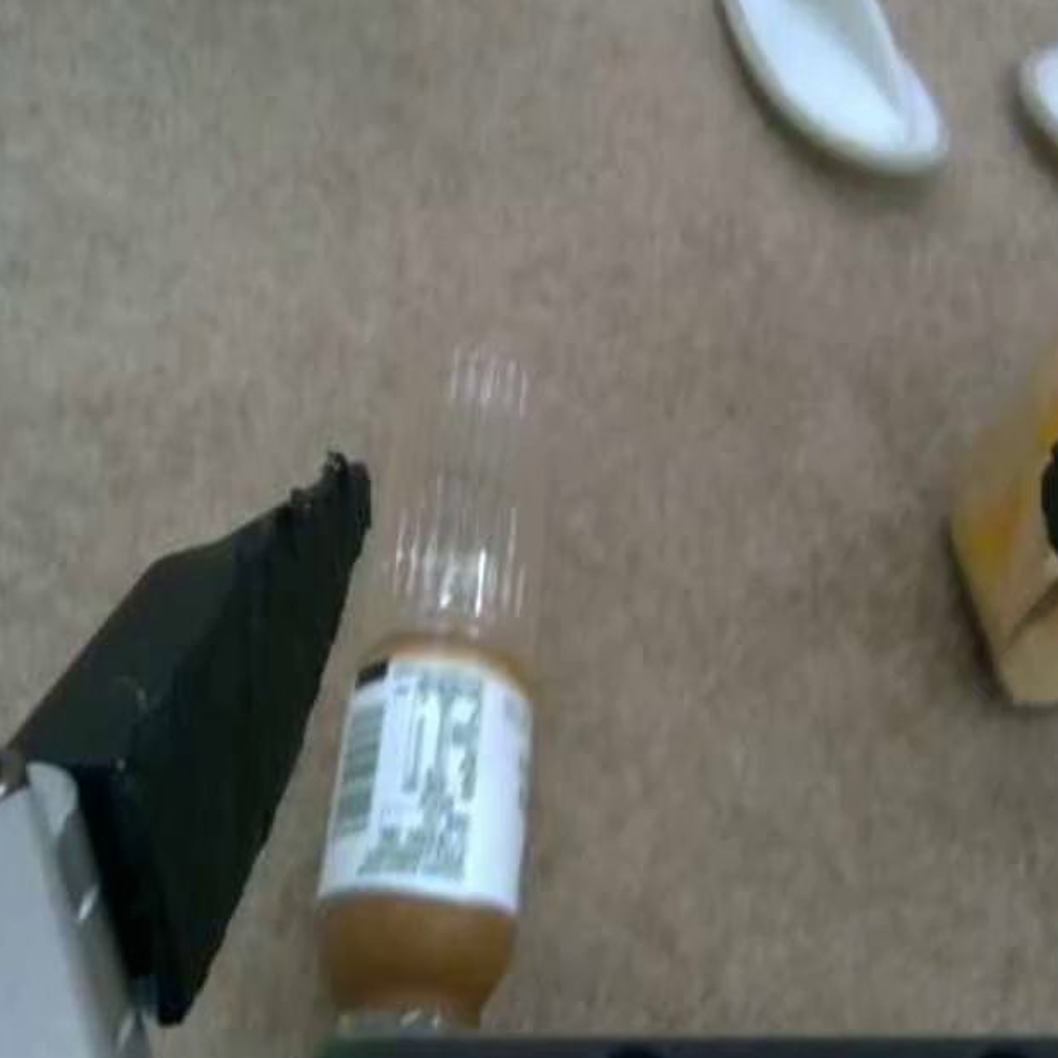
### Compared to 100 mm, is the white label wider? (yes/no)
no

